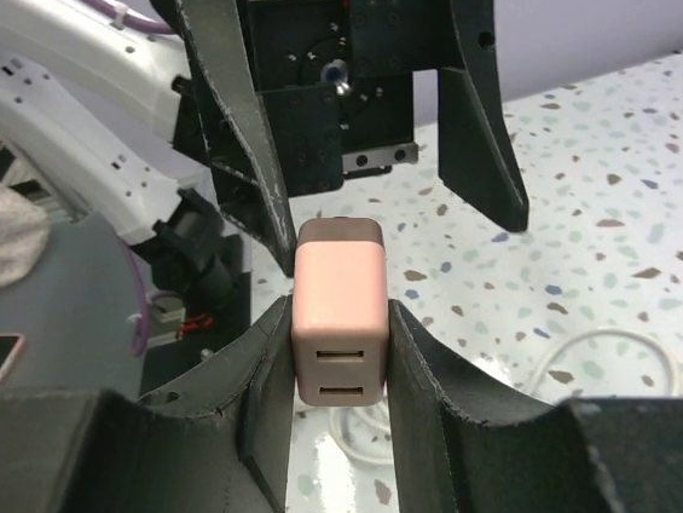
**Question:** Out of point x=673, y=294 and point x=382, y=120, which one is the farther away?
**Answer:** point x=673, y=294

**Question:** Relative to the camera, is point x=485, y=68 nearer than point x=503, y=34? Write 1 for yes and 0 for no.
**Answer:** 1

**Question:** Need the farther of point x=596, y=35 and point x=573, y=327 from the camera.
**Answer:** point x=596, y=35

